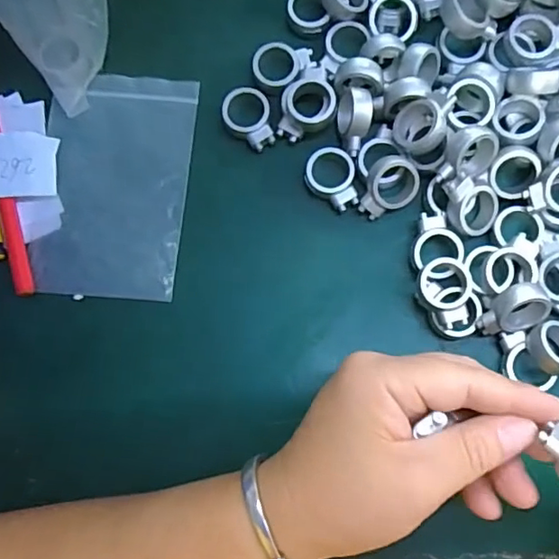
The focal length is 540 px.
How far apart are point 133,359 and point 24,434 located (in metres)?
0.068

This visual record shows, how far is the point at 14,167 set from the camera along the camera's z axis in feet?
0.976

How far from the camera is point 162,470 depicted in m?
0.273

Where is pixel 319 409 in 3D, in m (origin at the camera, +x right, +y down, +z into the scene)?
(0.016, 0.051, 0.211)

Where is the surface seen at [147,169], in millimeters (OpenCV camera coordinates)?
(-71, -59, 303)

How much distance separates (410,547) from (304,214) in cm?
17.8

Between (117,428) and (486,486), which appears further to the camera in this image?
(117,428)

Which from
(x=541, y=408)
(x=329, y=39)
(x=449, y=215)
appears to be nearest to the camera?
(x=541, y=408)

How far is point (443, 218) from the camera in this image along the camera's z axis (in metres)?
0.276

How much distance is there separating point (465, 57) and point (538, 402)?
19.5 cm

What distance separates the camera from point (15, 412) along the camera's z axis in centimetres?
28.8

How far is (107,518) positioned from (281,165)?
191 mm

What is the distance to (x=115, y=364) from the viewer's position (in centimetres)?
28.5

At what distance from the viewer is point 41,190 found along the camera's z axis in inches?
11.73

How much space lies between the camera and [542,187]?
0.267 meters

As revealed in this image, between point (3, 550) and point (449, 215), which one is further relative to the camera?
point (449, 215)

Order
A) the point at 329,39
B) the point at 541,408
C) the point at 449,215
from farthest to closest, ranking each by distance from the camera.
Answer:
1. the point at 329,39
2. the point at 449,215
3. the point at 541,408

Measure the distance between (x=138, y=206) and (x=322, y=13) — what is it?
14.6 cm

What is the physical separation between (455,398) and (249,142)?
0.173 m

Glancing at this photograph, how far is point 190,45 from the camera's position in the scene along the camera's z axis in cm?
31.9

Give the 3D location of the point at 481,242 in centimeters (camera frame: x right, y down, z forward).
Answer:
(10.6, -1.9, 28.2)

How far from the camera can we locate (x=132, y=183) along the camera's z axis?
0.987 ft
